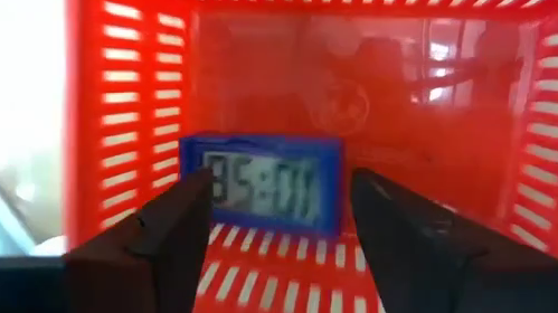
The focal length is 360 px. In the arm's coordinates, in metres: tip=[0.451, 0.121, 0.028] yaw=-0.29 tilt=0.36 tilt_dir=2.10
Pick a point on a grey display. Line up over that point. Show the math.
Grey display: at (266, 182)
Going straight down, the gripper lands at: (298, 164)
Error right in the image ≈ -0.012 m
Error up in the image ≈ -0.008 m
Image right, in the arm's axes = (cos(yaw), sin(yaw)) = (cos(-0.29), sin(-0.29)) = (0.958, -0.286)
Image up, in the arm's axes = (-sin(yaw), cos(yaw)) = (0.286, 0.958)
Move = error right × image right + error up × image up = -0.012 × (0.958, -0.286) + (-0.008) × (0.286, 0.958) = (-0.014, -0.004) m
New position = tip + move = (0.451, 0.121) + (-0.014, -0.004) = (0.437, 0.117) m
Distance to move = √((-0.014)² + (-0.004)²) = 0.015 m
Lined up to begin with (within 0.02 m)? 0.015 < 0.02, so yes
